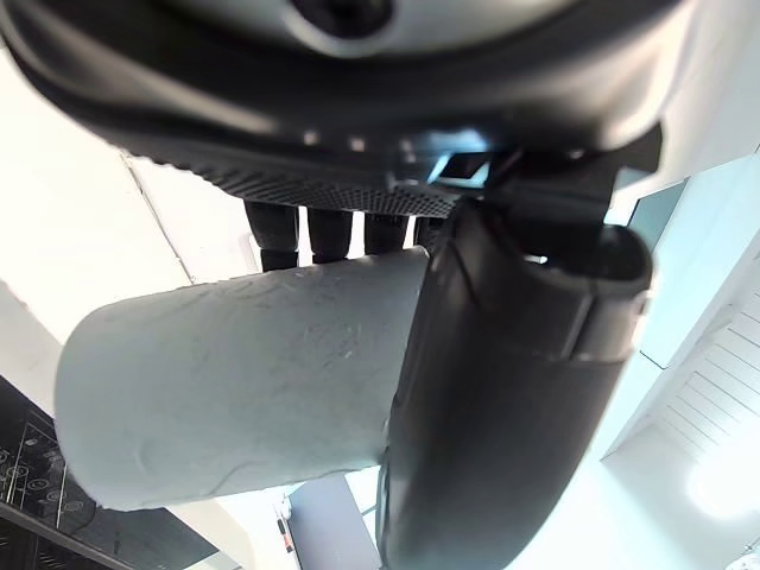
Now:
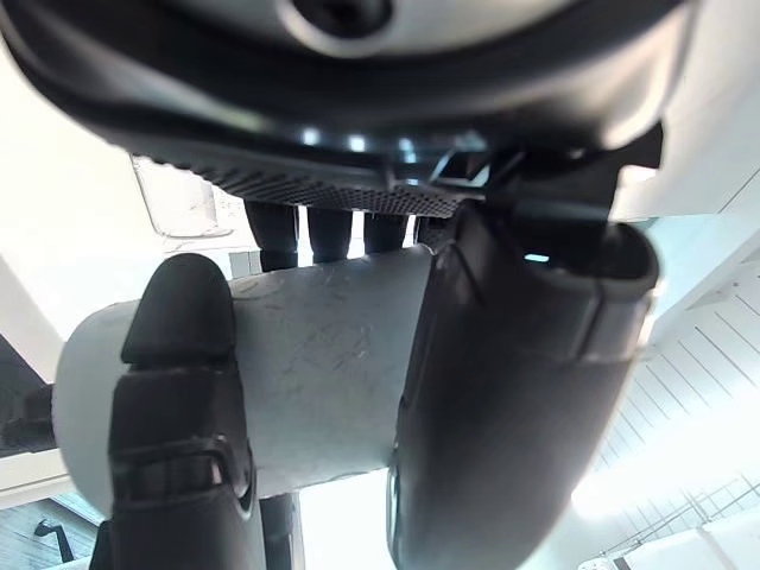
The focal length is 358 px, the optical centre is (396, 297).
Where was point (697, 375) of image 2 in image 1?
out of view
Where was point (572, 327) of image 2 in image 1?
on the gripper
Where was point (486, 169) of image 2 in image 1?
on the gripper
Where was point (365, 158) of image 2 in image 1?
on the gripper
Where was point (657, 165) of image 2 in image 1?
on the gripper
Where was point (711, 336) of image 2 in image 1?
out of view
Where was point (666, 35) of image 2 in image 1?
on the gripper
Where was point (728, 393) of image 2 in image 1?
out of view
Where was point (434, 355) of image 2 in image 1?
on the gripper
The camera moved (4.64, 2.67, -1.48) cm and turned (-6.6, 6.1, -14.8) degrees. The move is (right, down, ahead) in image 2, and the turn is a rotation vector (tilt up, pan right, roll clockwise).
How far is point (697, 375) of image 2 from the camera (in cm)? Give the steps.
In image 1: out of view, so can't triangulate
Estimated depth ~ 201.7 cm
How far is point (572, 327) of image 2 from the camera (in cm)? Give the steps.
In image 1: it moves with the camera, so can't triangulate
Estimated depth ~ 4.3 cm
